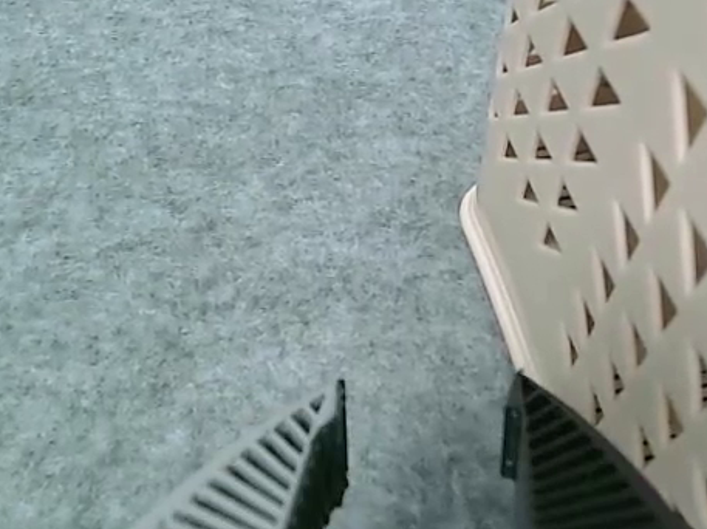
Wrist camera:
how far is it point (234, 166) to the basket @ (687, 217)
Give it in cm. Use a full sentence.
The distance from point (234, 166) to the basket @ (687, 217) is 14.2 cm.
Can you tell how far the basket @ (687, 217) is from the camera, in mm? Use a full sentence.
The basket @ (687, 217) is at a depth of 103 mm.
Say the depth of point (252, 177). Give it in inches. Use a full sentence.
Point (252, 177) is at a depth of 8.4 in.
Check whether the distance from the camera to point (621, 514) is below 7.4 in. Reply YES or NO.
YES.
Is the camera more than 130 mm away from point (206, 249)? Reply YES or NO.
YES.
